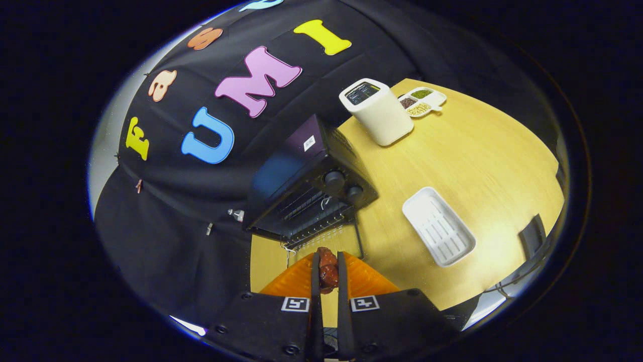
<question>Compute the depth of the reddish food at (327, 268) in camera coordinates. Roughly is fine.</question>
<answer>The reddish food at (327, 268) sits about 4 in away.</answer>
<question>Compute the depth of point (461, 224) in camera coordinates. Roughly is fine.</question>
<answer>Point (461, 224) sits about 8 in away.</answer>
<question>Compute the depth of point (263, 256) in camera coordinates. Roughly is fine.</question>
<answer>Point (263, 256) sits about 25 in away.</answer>
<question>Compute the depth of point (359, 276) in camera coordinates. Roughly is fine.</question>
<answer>Point (359, 276) sits about 4 in away.</answer>
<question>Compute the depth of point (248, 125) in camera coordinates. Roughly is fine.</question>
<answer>Point (248, 125) sits about 28 in away.</answer>
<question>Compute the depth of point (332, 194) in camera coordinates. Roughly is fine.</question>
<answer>Point (332, 194) sits about 13 in away.</answer>
